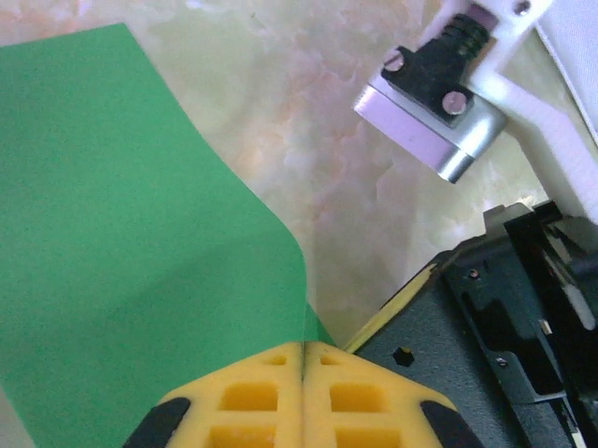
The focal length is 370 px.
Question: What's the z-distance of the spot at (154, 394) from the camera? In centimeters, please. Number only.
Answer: 12.3

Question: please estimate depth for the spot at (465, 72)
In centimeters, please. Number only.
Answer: 9.4

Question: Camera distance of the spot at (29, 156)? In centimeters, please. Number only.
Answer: 13.0

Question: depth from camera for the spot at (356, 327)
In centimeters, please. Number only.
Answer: 16.1

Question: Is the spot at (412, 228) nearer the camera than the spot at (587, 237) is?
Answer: No

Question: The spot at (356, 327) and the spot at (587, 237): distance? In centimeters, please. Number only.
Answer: 9.9

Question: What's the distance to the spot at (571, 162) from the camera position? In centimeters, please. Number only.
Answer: 9.0

